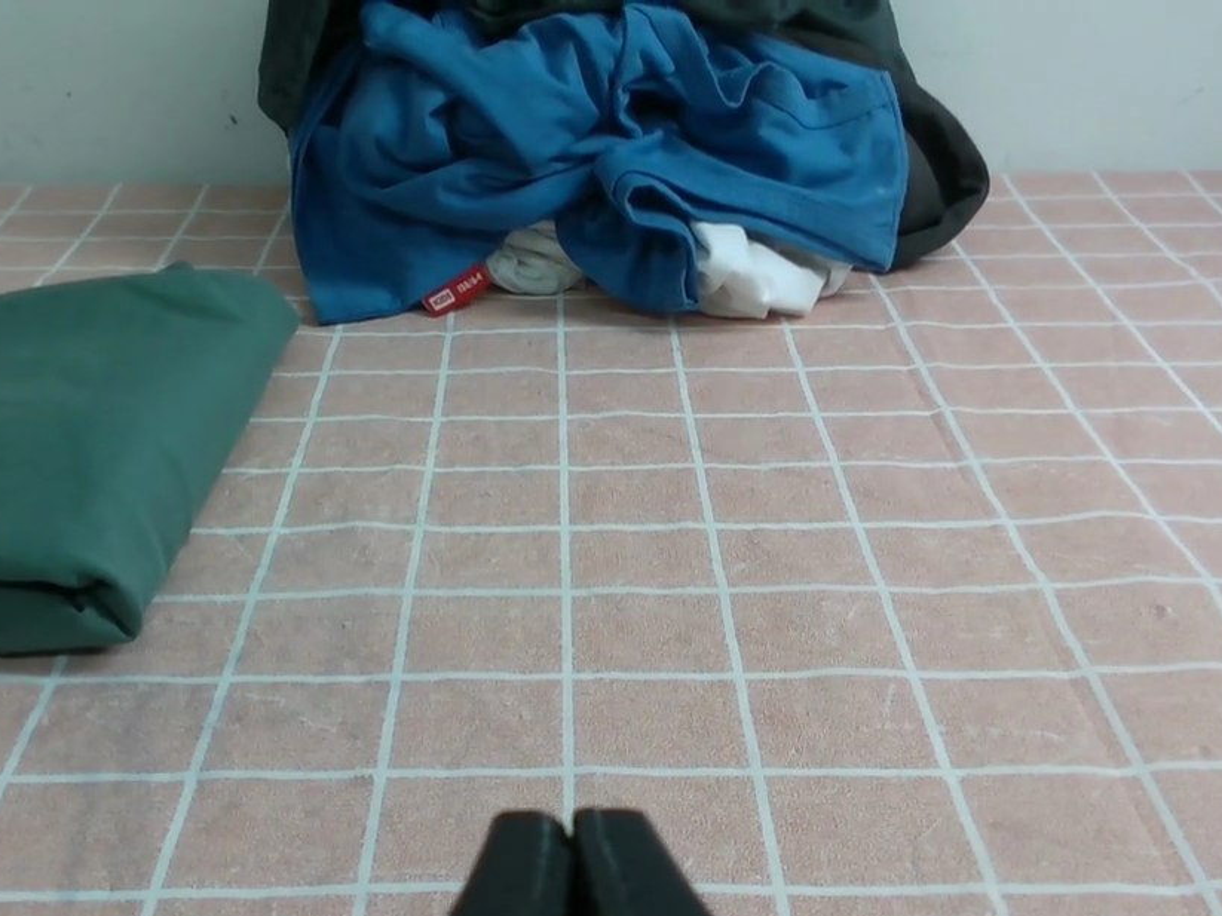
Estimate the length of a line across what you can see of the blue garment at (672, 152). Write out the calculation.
Real span ≈ 26.9 cm
Endpoints: (291, 163), (904, 146)
Span in pixels = √((904 − 291)² + (163 − 146)²) = 613 px
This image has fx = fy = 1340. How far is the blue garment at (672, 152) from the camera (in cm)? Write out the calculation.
Depth = focal length × real span / span in pixels = 1340 × 26.9 / 613 = 58.8 cm
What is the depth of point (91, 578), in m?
0.39
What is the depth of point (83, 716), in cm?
38.1
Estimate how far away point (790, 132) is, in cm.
58.0
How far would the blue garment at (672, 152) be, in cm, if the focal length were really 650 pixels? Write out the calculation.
Depth = focal length × real span / span in pixels = 650 × 26.9 / 613 = 28.5 cm
